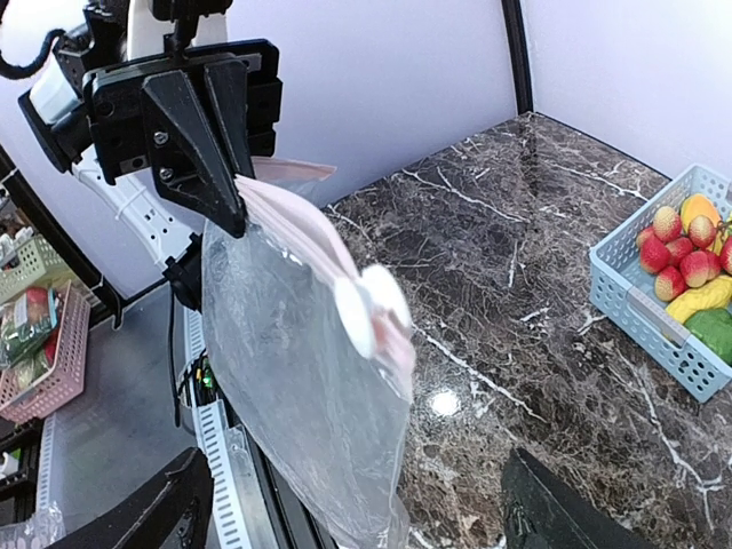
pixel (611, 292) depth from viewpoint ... 14.3 in
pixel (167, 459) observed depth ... 17.4 in
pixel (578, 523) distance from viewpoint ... 2.2 in
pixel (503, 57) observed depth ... 28.9 in
